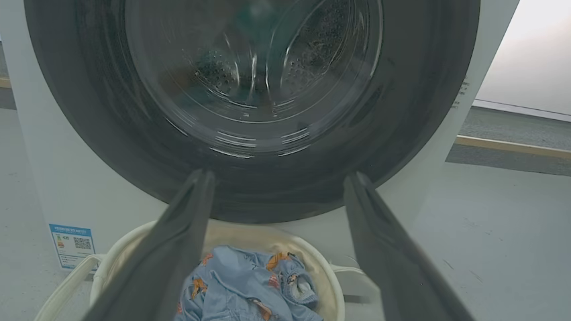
Of pixel (x=117, y=43) and pixel (x=504, y=98), which one is farther from the camera?
pixel (x=504, y=98)
Of pixel (x=86, y=72) and pixel (x=431, y=155), which one is farther from the camera?
pixel (x=431, y=155)
Of pixel (x=385, y=165) and pixel (x=449, y=236), which one is farther from the camera?
pixel (x=449, y=236)
depth from camera for pixel (x=192, y=29)
Give it in metres. No need to be exact.
roughly 0.40 m
